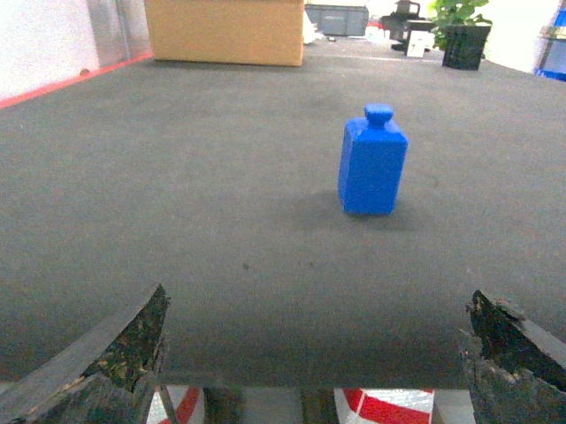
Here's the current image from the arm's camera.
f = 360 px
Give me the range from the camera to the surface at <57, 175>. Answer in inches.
It's about 14.6 in away.

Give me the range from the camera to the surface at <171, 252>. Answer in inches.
It's about 10.5 in away.

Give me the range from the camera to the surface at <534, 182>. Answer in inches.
It's about 15.4 in away.

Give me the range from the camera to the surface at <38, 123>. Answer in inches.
It's about 20.8 in away.

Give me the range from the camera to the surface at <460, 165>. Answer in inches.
It's about 16.8 in away.

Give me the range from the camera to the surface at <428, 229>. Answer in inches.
It's about 11.8 in away.

